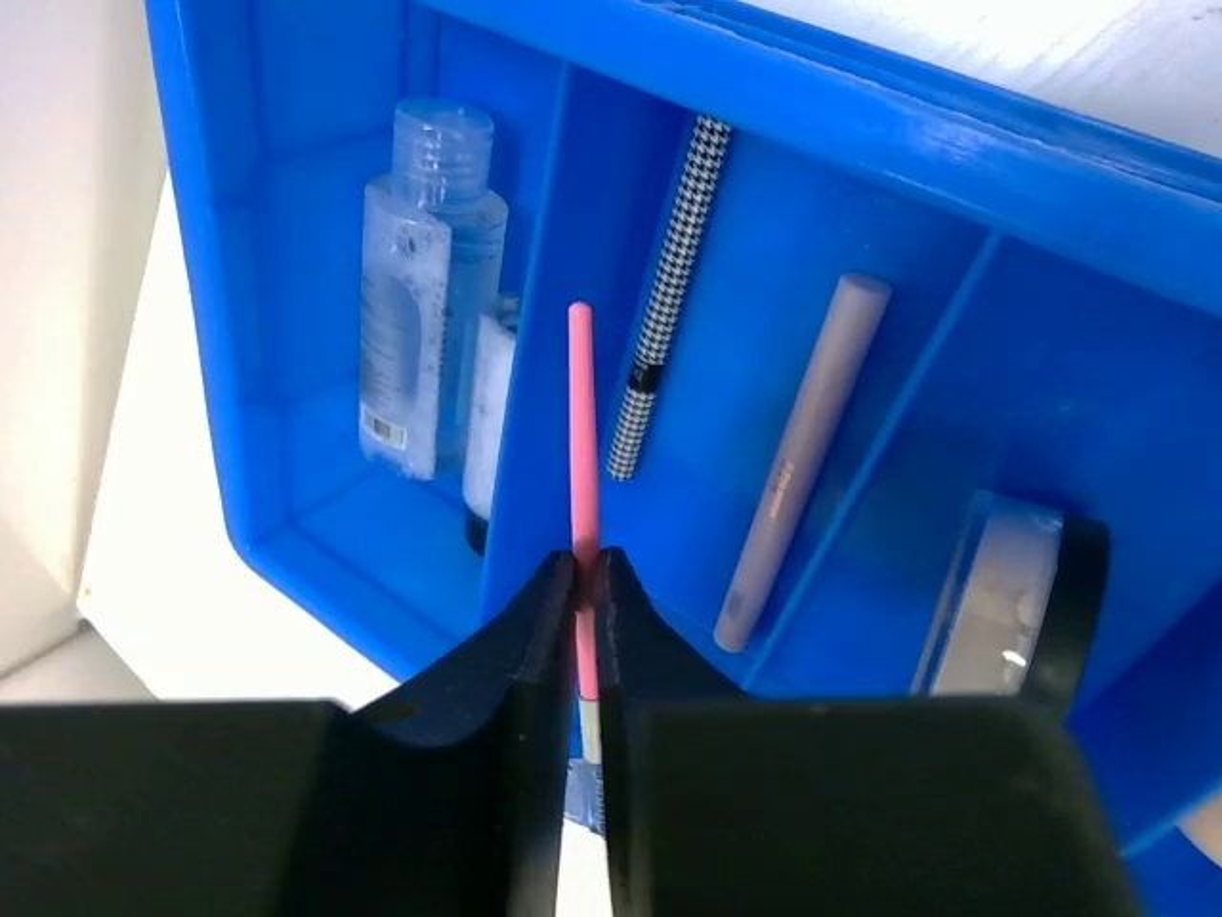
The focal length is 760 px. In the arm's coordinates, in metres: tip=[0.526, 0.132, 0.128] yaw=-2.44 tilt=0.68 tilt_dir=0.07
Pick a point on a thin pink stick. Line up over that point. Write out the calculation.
Thin pink stick: pixel (583, 440)
Going straight down, the gripper lands at: (768, 406)
Error right in the image ≈ -0.006 m
Error up in the image ≈ 0.022 m, ignoring height (the point only appears below the landing spot because of the viewpoint)
Image right, in the arm's axes = (cos(yaw), sin(yaw)) = (cos(-2.44), sin(-2.44)) = (-0.764, -0.645)
Image up, in the arm's axes = (-sin(yaw), cos(yaw)) = (0.645, -0.764)
Move = error right · image right + error up · image up = -0.006 · (-0.764, -0.645) + 0.022 · (0.645, -0.764) = (0.019, -0.013) m
Target = tip + move = (0.526, 0.132) + (0.019, -0.013) = (0.545, 0.119) m
Distance to move = √(0.019² + (-0.013)²) = 0.023 m
Lined up already (within 0.02 m)? 0.023 ≥ 0.02, so no
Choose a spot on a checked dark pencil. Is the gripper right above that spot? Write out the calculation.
Checked dark pencil: pixel (669, 287)
Going straight down, the gripper lands at: (768, 406)
Error right in the image ≈ -0.027 m
Error up in the image ≈ 0.033 m
Image right, in the arm's axes = (cos(yaw), sin(yaw)) = (cos(-2.44), sin(-2.44)) = (-0.764, -0.645)
Image up, in the arm's axes = (-sin(yaw), cos(yaw)) = (0.645, -0.764)
Move = error right · image right + error up · image up = -0.027 · (-0.764, -0.645) + 0.033 · (0.645, -0.764) = (0.042, -0.008) m
Target = tip + move = (0.526, 0.132) + (0.042, -0.008) = (0.568, 0.124) m
Distance to move = √(0.042² + (-0.008)²) = 0.043 m
Lined up (within 0.02 m)? 0.043 ≥ 0.02, so no
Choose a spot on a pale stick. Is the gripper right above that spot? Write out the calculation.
Pale stick: pixel (802, 461)
Going straight down, the gripper lands at: (768, 406)
Error right in the image ≈ 0.016 m
Error up in the image ≈ -0.008 m
Image right, in the arm's axes = (cos(yaw), sin(yaw)) = (cos(-2.44), sin(-2.44)) = (-0.764, -0.645)
Image up, in the arm's axes = (-sin(yaw), cos(yaw)) = (0.645, -0.764)
Move = error right · image right + error up · image up = 0.016 · (-0.764, -0.645) + (-0.008) · (0.645, -0.764) = (-0.017, -0.004) m
Target = tip + move = (0.526, 0.132) + (-0.017, -0.004) = (0.509, 0.128) m
Distance to move = √((-0.017)² + (-0.004)²) = 0.017 m
Lined up (within 0.02 m)? 0.017 < 0.02, so yes
